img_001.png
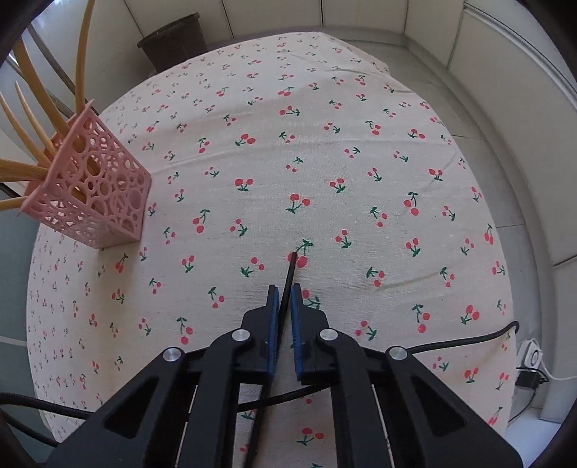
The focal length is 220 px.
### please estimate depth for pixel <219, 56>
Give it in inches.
9.7 inches

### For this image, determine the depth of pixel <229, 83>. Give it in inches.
8.1 inches

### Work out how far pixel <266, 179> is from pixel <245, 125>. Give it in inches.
2.6 inches

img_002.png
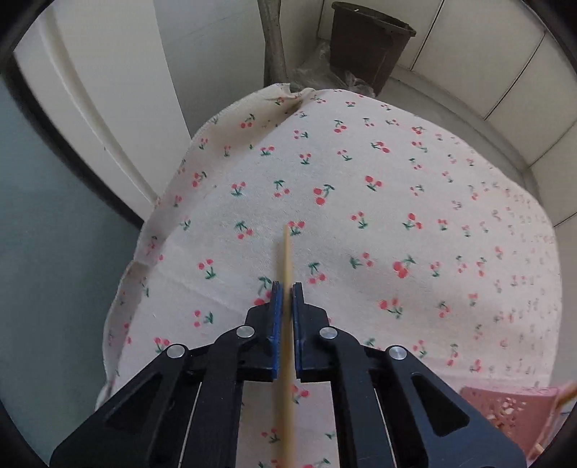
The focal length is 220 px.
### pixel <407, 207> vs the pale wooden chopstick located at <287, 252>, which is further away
pixel <407, 207>

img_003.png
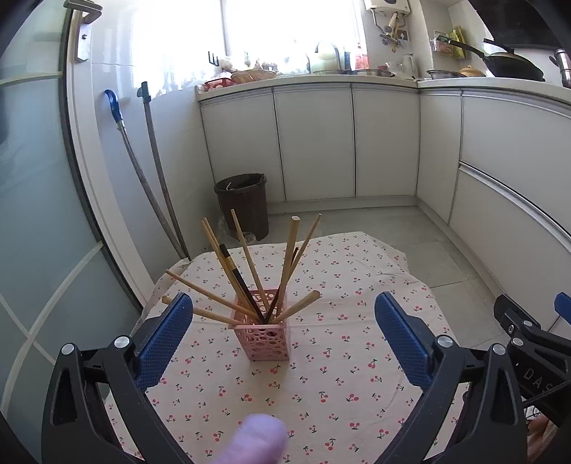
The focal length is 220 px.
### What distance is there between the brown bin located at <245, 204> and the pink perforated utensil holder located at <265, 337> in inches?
31.3 inches

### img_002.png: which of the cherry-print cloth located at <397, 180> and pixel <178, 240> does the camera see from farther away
the cherry-print cloth located at <397, 180>

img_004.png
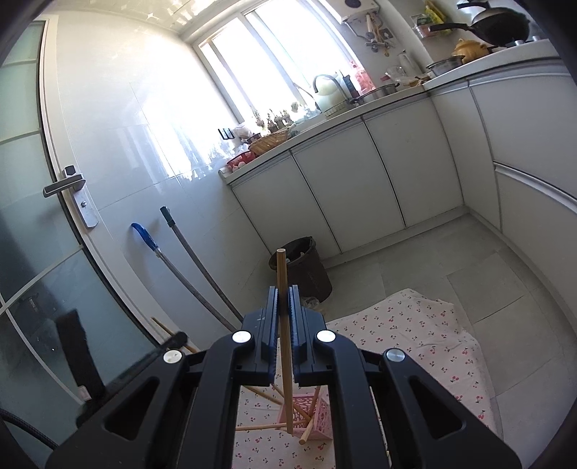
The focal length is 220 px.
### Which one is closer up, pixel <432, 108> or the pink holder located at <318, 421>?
the pink holder located at <318, 421>

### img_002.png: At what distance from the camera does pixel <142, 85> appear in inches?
3.4 inches

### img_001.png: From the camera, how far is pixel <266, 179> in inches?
6.2 inches

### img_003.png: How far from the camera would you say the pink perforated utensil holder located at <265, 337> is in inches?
11.0 inches

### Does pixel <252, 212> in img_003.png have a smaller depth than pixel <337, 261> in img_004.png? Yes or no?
yes

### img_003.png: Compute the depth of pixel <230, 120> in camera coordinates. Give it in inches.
42.2 inches

